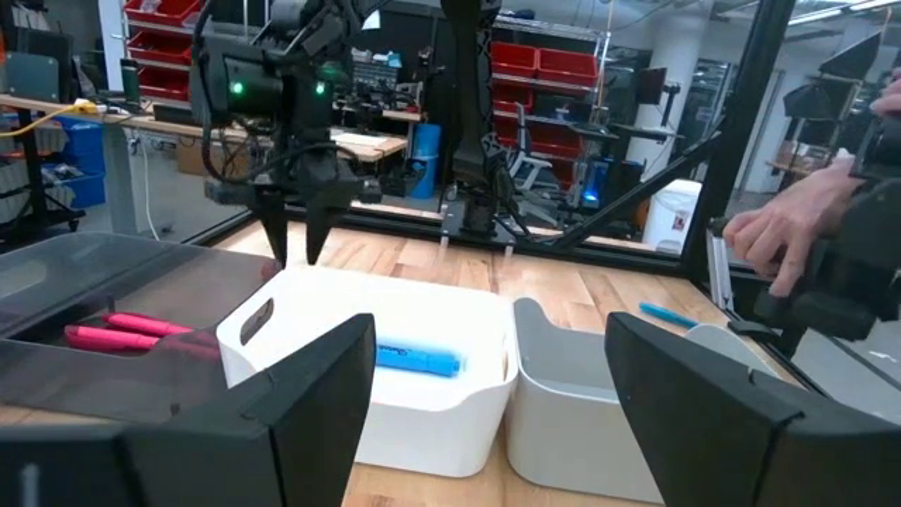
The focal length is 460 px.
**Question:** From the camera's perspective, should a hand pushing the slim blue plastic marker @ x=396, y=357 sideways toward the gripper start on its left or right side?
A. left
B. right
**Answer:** A

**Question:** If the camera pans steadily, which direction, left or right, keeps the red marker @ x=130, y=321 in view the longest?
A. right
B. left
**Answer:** B

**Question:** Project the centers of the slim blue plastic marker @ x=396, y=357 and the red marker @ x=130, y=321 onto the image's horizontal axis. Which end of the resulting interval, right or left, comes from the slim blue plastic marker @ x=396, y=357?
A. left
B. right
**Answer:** B

